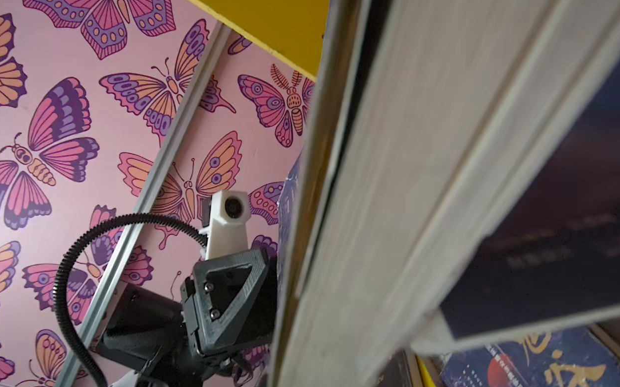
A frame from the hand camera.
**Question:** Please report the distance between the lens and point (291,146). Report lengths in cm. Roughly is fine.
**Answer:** The depth is 74 cm.

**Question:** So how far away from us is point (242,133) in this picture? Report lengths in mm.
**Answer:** I'd say 708 mm.

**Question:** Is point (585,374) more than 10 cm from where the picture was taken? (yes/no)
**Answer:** yes

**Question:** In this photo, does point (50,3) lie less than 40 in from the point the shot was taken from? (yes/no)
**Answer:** yes

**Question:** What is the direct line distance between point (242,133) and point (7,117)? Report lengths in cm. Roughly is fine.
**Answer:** Estimated: 42 cm.

